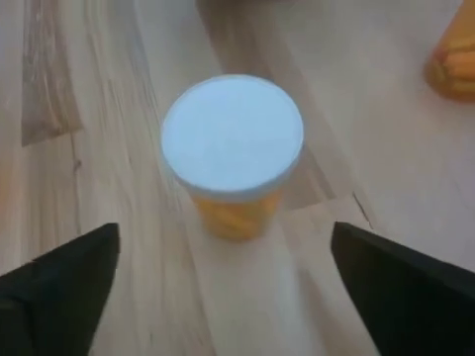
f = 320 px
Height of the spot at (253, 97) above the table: 6.3 centimeters.
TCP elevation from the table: 4.5 centimeters.
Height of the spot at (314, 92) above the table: 0.0 centimeters.
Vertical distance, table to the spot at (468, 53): 2.2 centimeters.
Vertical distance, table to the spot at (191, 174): 6.3 centimeters.
